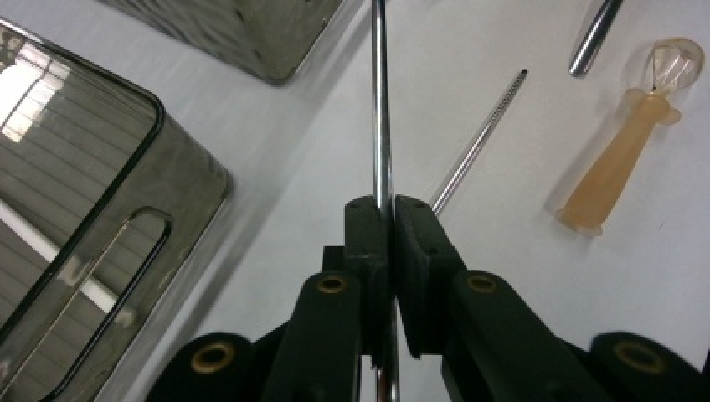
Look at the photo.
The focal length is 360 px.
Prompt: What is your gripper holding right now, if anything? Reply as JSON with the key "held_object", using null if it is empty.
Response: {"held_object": "thin shiny metal rod"}

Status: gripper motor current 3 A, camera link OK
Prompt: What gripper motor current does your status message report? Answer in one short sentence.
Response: The gripper motor current is reported as 3 A.

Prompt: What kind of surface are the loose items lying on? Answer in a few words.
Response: A plain white surface

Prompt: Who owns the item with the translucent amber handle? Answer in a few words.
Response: Can't tell from the photo

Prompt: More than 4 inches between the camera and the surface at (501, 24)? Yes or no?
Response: Yes

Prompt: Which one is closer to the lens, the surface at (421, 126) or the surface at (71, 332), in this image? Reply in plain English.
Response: The surface at (71, 332) is closest.

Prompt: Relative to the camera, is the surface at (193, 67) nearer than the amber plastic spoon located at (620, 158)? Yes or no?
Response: No

